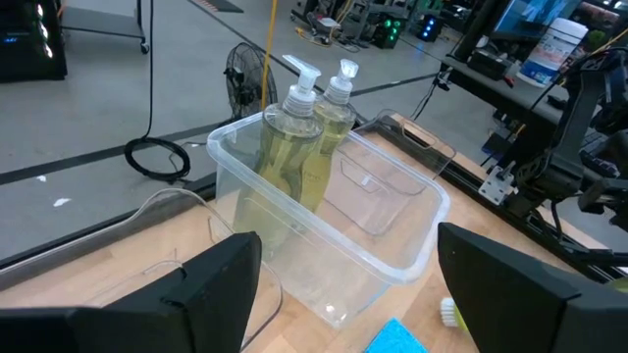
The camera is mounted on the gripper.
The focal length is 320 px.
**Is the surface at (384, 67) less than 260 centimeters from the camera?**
No.

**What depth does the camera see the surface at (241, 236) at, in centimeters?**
9.5 centimeters.

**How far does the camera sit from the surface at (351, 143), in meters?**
0.452 meters.

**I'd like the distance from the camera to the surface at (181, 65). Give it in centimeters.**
264.6 centimeters.

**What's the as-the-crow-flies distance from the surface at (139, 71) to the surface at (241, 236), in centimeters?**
275.9 centimeters.

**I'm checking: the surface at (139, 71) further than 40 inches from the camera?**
Yes.

